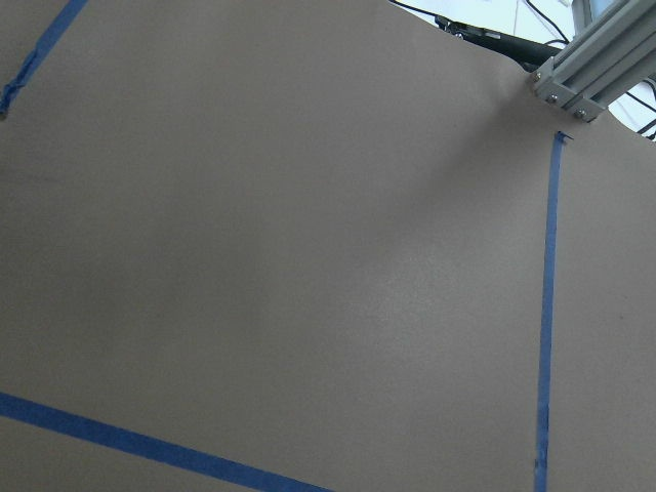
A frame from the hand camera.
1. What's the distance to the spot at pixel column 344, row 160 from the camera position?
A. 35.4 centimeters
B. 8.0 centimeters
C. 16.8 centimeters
A
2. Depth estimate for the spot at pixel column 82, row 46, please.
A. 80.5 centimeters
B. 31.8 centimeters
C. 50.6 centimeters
B
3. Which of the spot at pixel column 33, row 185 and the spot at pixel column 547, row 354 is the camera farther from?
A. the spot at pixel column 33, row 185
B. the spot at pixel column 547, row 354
B
